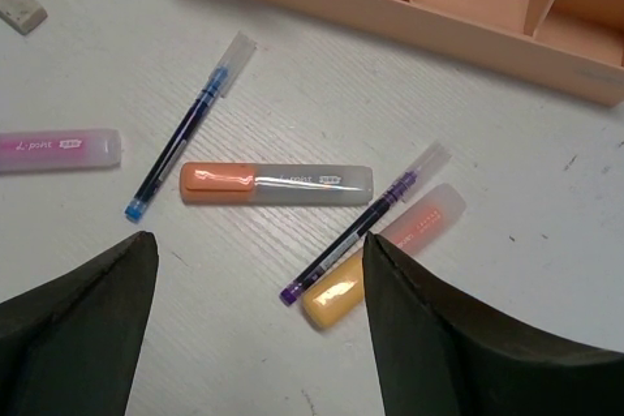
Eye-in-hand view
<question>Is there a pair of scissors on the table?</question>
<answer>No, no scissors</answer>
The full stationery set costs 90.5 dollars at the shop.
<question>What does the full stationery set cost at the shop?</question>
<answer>90.5 dollars</answer>
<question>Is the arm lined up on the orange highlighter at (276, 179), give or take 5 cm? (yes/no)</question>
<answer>no</answer>
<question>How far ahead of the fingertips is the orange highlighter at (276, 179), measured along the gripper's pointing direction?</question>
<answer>11.8 cm</answer>
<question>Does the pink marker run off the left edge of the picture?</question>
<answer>Yes, the pink marker is cut off by the left edge.</answer>
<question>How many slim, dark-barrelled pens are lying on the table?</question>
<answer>Two pens</answer>
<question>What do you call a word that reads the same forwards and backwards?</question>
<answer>A word that reads the same both ways is called a palindrome.</answer>
